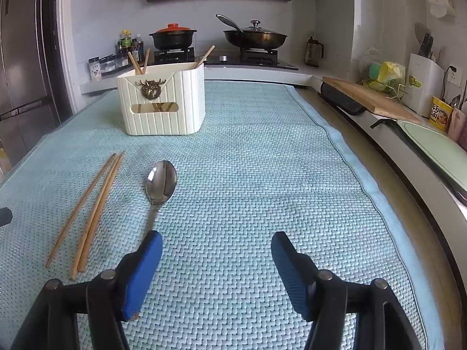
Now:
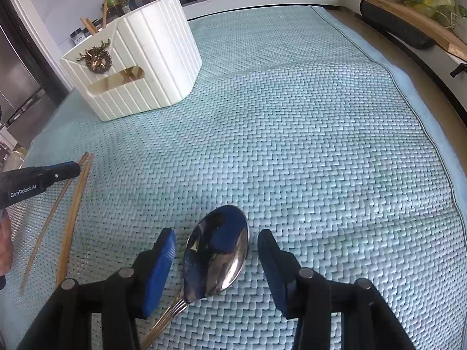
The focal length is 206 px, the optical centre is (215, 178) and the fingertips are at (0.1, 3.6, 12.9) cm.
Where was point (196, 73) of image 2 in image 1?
[202, 119]
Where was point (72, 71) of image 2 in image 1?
[126, 90]
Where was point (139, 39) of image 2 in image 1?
[184, 87]
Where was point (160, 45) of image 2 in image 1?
[193, 95]
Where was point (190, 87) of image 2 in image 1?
[199, 127]
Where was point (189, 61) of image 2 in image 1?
[201, 111]
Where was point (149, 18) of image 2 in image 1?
[192, 77]
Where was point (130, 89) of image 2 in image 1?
[164, 116]
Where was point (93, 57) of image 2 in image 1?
[149, 87]
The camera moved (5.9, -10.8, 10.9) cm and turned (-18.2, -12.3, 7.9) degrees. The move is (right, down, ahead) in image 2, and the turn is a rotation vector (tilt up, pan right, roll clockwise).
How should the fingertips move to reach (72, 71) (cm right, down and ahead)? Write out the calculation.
In image 1: (126, 90)
Lens distortion: too large to triangulate
Depth: about 18.9 cm
Right of the camera: about -18.4 cm
Down from the camera: about -13.7 cm
From the fingertips = (right, down, depth) - fingertips = (-18.4, -13.7, 18.9) - (0.1, 3.6, 12.9) = (-18.5, -17.3, 6.0) cm
Between the fingers? no
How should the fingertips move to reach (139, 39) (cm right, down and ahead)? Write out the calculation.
In image 1: (184, 87)
Lens distortion: too large to triangulate
Depth: about 16.1 cm
Right of the camera: about -7.6 cm
Down from the camera: about -13.9 cm
From the fingertips = (right, down, depth) - fingertips = (-7.6, -13.9, 16.1) - (0.1, 3.6, 12.9) = (-7.7, -17.5, 3.2) cm
Between the fingers? no
